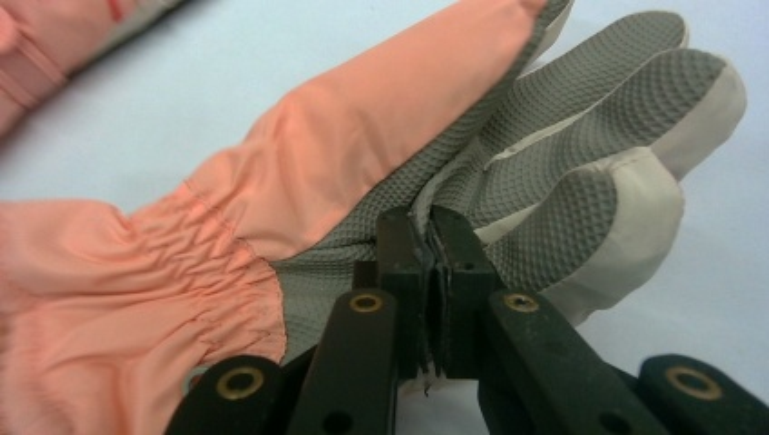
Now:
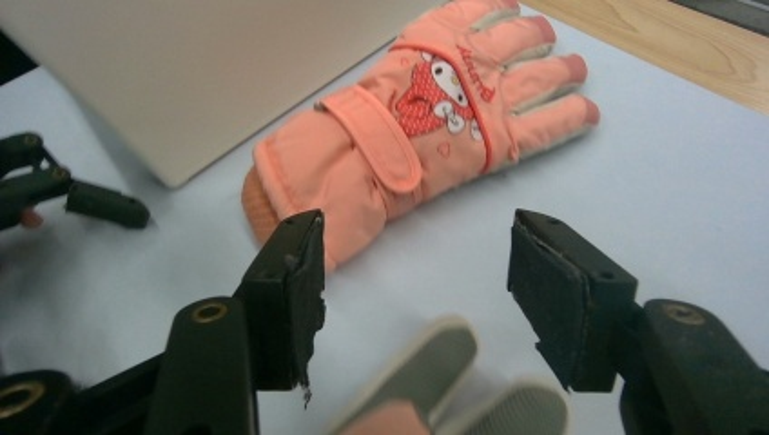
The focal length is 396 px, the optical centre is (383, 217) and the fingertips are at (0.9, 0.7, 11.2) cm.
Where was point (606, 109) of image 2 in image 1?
out of view
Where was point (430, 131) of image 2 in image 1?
out of view
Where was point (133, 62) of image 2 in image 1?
out of view
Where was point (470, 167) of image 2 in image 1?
[92, 14]
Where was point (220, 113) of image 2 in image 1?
out of view
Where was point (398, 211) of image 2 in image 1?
[32, 93]
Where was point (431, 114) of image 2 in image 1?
out of view
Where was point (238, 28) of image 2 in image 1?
out of view
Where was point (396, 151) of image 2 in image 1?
out of view
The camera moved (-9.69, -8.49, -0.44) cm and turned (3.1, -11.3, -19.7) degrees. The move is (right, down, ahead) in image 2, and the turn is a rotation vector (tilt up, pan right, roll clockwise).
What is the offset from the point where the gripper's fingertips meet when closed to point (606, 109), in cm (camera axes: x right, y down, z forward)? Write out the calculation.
In image 1: out of view, so can't triangulate
Depth by eye ≈ 24.2 cm
Right of the camera ≈ 13.8 cm
Down from the camera ≈ -6.6 cm
From the fingertips = (right, down, depth) − fingertips = (13.8, -6.6, 24.2) − (0.9, 0.7, 11.2) = (12.9, -7.3, 13.0) cm
Would the fingertips close on that exact spot? no
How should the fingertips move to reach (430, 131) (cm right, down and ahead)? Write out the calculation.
In image 1: out of view, so can't triangulate
Depth by eye ≈ 19.3 cm
Right of the camera = (x − centre x) × depth / focal length = (430 − 383) × 19.3 / 396 = 2.3 cm
Down from the camera = (y − centre y) × depth / focal length = (131 − 217) × 19.3 / 396 = -4.2 cm
From the fingertips = (right, down, depth) − fingertips = (2.3, -4.2, 19.3) − (0.9, 0.7, 11.2) = (1.4, -4.9, 8.1) cm
Would the fingertips close on that exact spot? no
